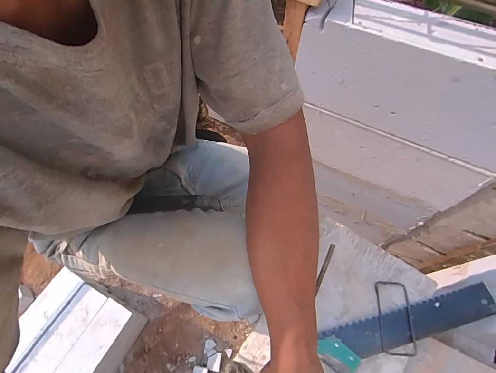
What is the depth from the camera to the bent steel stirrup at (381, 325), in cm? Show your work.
Opposite edges: (391, 281), (399, 356)
Actual size parallel to the image plane ≈ 16.9 cm
Size in pixels = √((399 - 391)² + (356 - 281)²) = 75 px
Focal length ≈ 270 px
Distance = focal length × actual size / size in pixels = 270 × 16.9 / 75 = 60.8 cm
